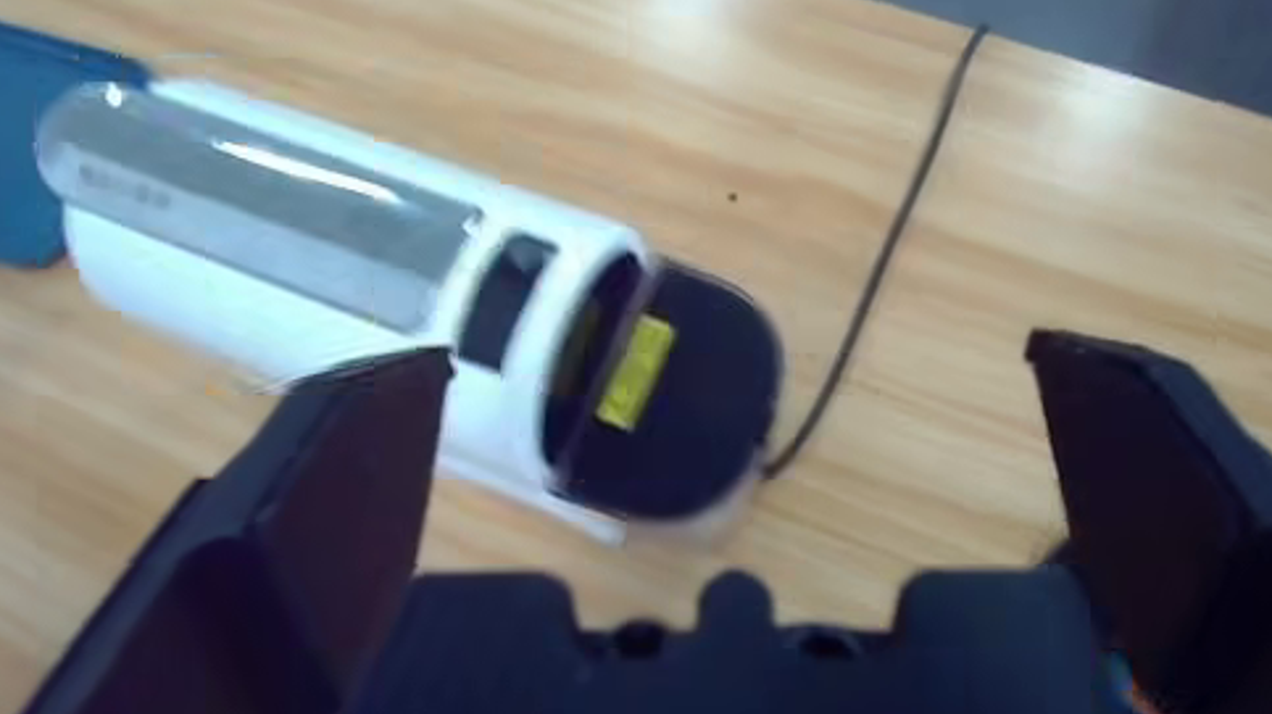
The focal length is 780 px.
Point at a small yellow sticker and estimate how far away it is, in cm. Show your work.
Pixel: (636, 372)
Endpoints: (612, 425), (663, 320)
Apparent size = sqrt((663 - 612)**2 + (425 - 320)**2) = 117 px
Actual size ~ 4.6 cm
Depth = focal length * actual size / apparent size = 780 * 4.6 / 117 = 30.7 cm
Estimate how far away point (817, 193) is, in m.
0.517
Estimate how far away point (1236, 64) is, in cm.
146.0
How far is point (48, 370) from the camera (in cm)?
49.3
